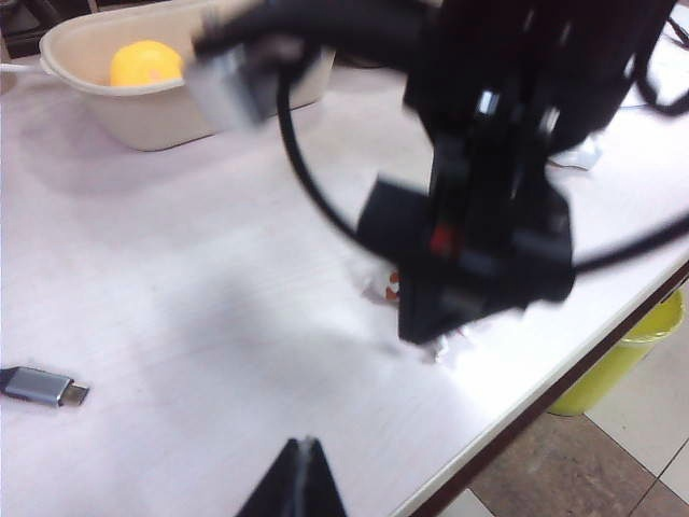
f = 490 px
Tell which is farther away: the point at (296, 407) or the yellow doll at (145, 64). yellow doll at (145, 64)
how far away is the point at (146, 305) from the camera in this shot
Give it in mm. 220
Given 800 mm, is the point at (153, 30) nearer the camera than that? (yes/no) yes
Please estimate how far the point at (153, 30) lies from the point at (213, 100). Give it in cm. 22.7
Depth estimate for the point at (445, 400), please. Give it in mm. 196
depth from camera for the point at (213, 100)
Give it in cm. 15.7
